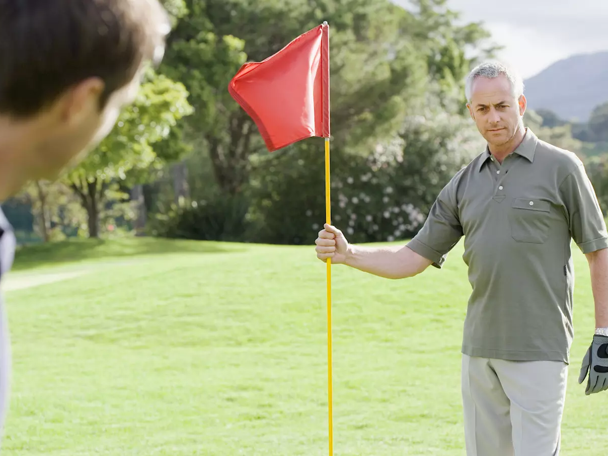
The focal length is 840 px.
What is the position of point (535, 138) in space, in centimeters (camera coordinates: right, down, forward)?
(95, -37, 347)

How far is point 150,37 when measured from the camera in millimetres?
1128

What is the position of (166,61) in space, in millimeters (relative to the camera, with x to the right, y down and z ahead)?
(-3746, -4546, 22925)

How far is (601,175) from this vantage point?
137 ft

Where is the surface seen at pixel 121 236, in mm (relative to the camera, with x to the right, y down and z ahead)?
(-7199, 330, 33163)

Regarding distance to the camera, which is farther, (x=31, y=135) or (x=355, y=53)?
(x=355, y=53)

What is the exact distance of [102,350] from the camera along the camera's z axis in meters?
9.73

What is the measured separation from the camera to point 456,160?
25599mm

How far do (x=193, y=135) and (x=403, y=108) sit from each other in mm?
6763

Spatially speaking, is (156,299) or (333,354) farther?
(156,299)

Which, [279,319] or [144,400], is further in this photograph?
[279,319]

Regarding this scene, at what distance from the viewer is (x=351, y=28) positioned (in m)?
27.7

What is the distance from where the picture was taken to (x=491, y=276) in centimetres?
340

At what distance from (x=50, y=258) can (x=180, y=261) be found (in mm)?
5975

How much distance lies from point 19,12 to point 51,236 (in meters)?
32.5

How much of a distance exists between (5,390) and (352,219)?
24.0 m

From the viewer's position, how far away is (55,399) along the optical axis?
7.48m

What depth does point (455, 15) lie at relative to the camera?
4287 centimetres

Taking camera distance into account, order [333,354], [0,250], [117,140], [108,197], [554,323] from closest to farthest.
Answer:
[0,250] < [554,323] < [333,354] < [117,140] < [108,197]

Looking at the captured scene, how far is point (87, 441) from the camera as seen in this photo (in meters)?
6.25

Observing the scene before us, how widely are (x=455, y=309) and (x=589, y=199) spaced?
24.7 feet

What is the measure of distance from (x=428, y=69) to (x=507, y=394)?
33.7 meters

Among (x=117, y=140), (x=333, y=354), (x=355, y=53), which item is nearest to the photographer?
(x=333, y=354)
